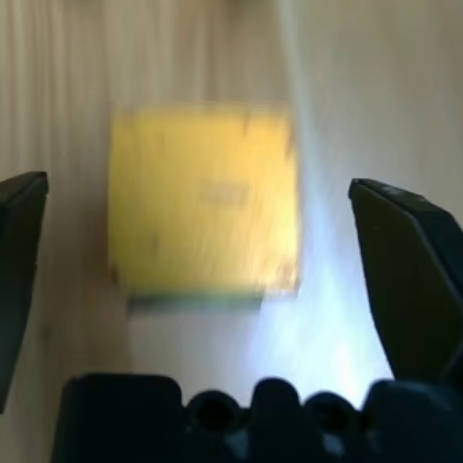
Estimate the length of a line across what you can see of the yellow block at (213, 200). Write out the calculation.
True span ≈ 5.1 cm
Opposite edges: (109, 200), (297, 200)
Span in pixels = 297 − 109 = 188 px
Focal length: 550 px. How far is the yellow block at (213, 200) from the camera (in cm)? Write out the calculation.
Depth = focal length × true span ÷ span in pixels = 550 × 5.1 ÷ 188 = 14.9 cm
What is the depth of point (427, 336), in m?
0.09
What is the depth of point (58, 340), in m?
0.22
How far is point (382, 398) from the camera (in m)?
0.06
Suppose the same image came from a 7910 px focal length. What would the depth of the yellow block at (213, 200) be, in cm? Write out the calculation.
Depth = focal length × true span ÷ span in pixels = 7910 × 5.1 ÷ 188 = 214.6 cm
